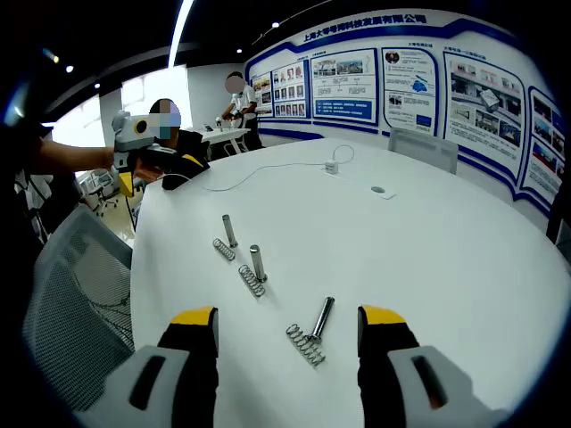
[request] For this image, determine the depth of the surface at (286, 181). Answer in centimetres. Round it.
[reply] 53 centimetres
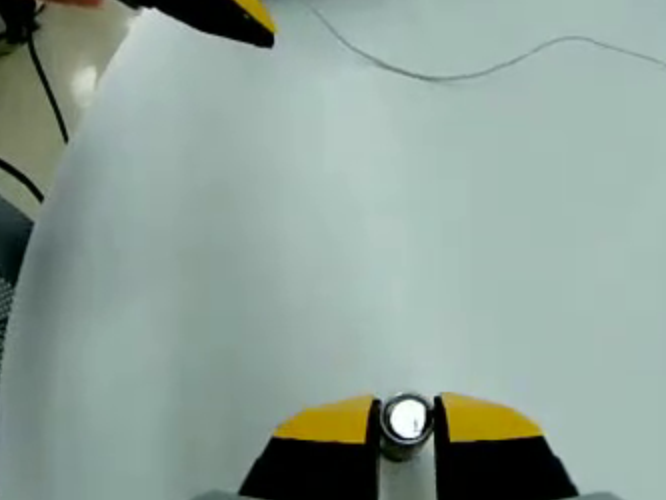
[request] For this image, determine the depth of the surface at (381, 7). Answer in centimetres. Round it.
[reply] 37 centimetres
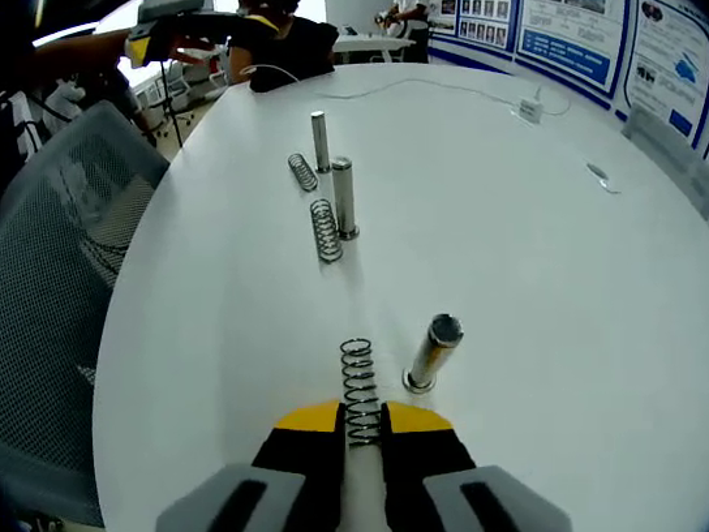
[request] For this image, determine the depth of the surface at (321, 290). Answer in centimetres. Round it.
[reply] 16 centimetres
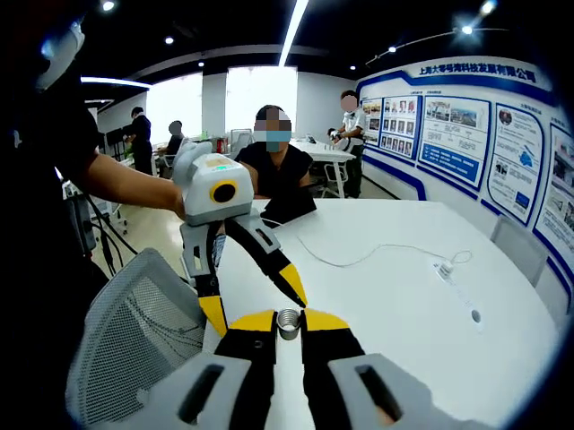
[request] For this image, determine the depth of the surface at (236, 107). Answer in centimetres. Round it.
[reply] 368 centimetres
